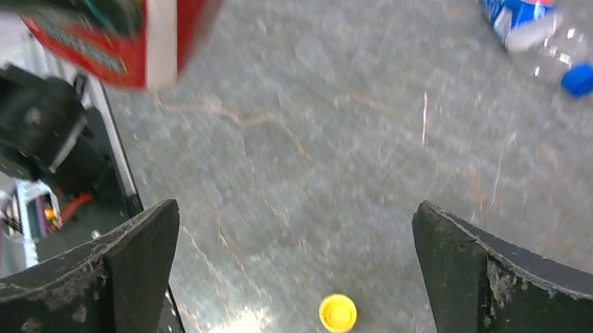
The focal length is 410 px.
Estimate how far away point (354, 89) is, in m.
0.476
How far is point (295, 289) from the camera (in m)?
0.372
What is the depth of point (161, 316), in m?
0.378
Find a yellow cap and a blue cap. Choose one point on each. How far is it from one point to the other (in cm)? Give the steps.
Yellow cap: pixel (336, 309), depth: about 35.3 cm
Blue cap: pixel (580, 81), depth: about 38.8 cm
Gap across the image: about 31.2 cm
Depth gap = 38.8 - 35.3 = 3.5 cm
Straight-line distance = sqrt(gap across the image^2 + depth gap^2) = sqrt(31.2^2 + 3.5^2) = 31.4 cm
